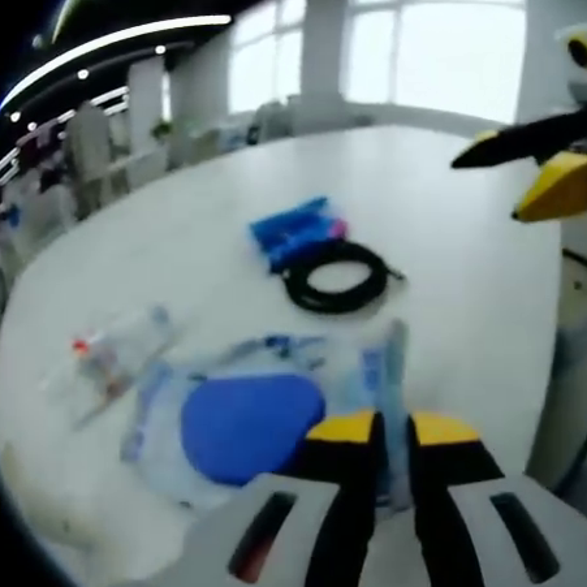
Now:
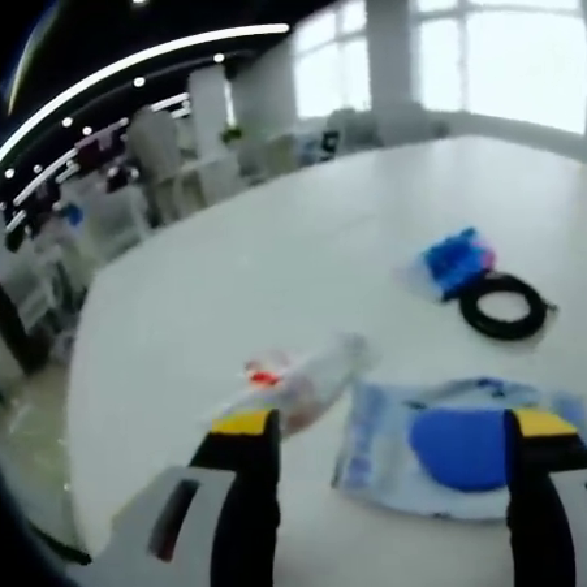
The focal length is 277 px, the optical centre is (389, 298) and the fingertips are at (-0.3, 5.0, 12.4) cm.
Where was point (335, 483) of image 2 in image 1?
[118, 453]
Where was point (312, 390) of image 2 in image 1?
[118, 360]
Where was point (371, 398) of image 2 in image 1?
[160, 371]
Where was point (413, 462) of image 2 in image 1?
[179, 442]
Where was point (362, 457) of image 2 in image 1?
[139, 432]
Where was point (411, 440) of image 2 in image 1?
[181, 417]
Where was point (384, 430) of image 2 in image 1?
[162, 404]
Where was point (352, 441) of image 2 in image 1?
[135, 415]
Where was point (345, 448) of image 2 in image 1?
[131, 421]
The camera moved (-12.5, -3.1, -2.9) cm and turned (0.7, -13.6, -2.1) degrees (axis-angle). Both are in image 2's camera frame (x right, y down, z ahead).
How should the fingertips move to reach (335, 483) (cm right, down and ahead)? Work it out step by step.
Match in image 1: (118, 453)
Lens distortion: too large to triangulate
Depth ≈ 16.4 cm
Right of the camera ≈ -3.9 cm
Down from the camera ≈ 13.3 cm
Offset = (right, down, depth) - fingertips = (-3.9, 13.3, 16.4) - (-0.3, 5.0, 12.4) = (-3.6, 8.3, 4.0) cm
Between the fingers? no
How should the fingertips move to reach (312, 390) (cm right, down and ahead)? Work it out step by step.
Match in image 1: (118, 360)
Lens distortion: too large to triangulate
Depth ≈ 22.6 cm
Right of the camera ≈ -6.7 cm
Down from the camera ≈ 8.0 cm
Offset = (right, down, depth) - fingertips = (-6.7, 8.0, 22.6) - (-0.3, 5.0, 12.4) = (-6.4, 3.0, 10.2) cm
Between the fingers? no
